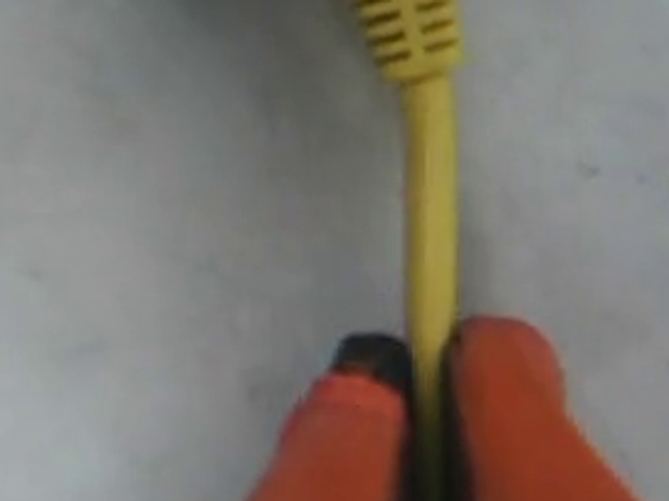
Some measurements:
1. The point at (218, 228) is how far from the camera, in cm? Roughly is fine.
14 centimeters
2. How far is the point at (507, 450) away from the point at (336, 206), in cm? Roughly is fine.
5 centimeters
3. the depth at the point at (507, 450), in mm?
92 millimeters
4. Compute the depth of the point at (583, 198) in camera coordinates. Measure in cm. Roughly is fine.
14 centimeters
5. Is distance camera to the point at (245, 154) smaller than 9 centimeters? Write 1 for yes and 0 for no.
0
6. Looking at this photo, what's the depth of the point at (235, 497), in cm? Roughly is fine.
15 centimeters
